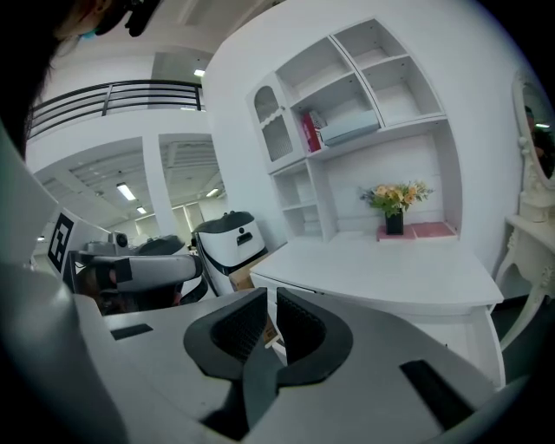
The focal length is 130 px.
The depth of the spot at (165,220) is 1163 mm.
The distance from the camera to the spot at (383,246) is 508 mm.
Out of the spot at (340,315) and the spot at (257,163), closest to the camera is the spot at (340,315).
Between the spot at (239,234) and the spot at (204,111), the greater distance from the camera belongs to the spot at (204,111).
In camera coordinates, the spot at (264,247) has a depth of 1234 mm.
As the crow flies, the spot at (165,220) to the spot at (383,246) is 1826 mm.
